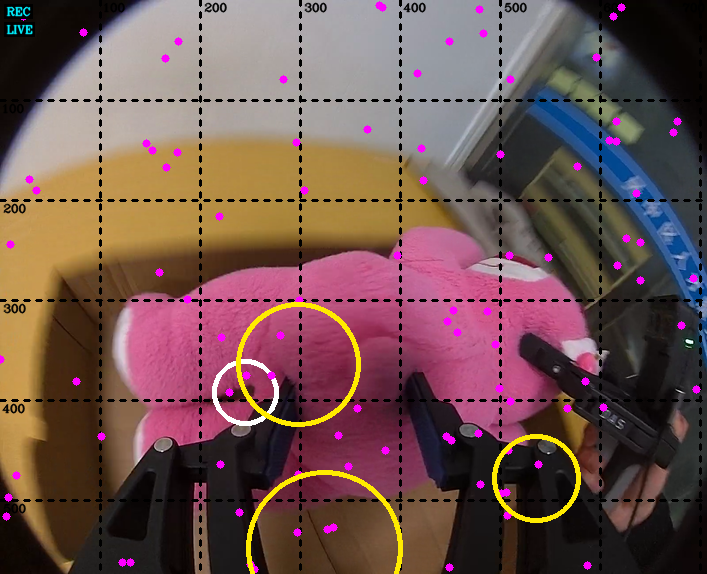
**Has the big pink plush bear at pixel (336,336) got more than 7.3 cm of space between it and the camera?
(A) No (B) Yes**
B

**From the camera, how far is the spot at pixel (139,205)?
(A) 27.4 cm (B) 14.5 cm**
A

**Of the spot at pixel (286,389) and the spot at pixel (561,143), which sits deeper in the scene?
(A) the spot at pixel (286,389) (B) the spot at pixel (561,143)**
B

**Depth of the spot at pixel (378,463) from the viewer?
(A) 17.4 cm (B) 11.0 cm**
B

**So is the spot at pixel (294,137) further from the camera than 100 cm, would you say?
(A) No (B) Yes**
A

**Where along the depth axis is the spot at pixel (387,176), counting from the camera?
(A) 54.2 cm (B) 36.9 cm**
A

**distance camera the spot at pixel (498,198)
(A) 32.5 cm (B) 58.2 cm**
B

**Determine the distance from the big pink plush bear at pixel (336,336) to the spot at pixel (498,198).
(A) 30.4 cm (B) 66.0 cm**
B

